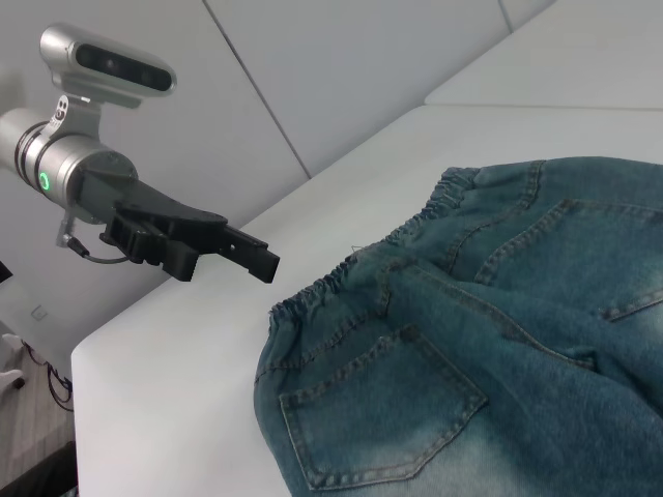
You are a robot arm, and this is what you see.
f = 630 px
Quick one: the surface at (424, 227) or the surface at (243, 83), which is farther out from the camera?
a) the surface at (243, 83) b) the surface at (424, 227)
a

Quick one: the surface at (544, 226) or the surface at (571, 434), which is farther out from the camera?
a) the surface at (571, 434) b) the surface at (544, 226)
b

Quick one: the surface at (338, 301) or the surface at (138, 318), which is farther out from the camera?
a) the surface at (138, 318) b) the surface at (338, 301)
a

